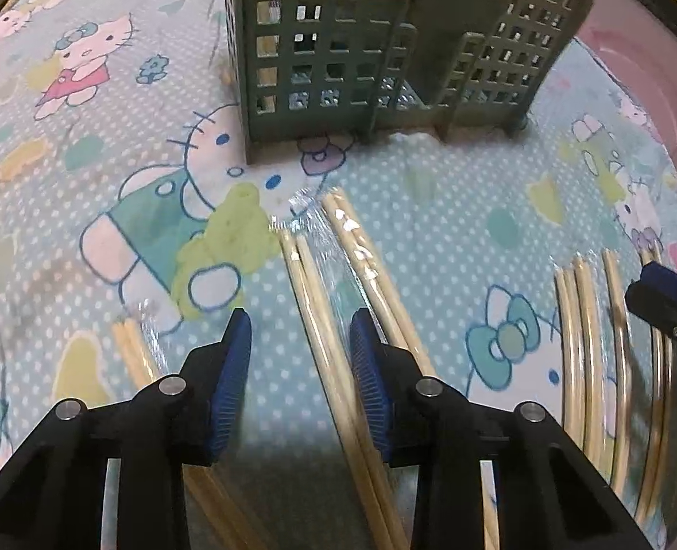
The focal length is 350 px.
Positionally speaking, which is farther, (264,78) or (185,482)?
(264,78)

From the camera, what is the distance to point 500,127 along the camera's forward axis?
0.198 meters

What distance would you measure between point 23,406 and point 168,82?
180mm

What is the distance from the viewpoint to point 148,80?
160 millimetres

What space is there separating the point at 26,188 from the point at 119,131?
58 mm

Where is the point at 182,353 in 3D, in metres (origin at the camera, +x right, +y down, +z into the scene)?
(-0.053, 0.029, 0.114)

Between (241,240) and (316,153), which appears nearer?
(241,240)

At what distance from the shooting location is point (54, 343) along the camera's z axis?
0.101m

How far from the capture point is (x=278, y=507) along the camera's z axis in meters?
0.101

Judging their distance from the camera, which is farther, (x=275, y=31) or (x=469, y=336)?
(x=469, y=336)

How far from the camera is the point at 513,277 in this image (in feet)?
0.506

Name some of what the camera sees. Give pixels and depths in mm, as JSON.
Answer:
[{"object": "dark green lattice utensil holder", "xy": [390, 19], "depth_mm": 110}, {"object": "bench", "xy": [12, 146], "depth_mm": 125}]

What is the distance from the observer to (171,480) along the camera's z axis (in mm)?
53

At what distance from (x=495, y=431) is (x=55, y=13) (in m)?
0.423

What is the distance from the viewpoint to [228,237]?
13.4 cm

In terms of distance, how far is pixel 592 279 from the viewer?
0.542 ft

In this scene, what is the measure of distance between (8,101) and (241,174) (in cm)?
18.8

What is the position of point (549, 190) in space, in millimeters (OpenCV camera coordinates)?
(131, -47, 184)
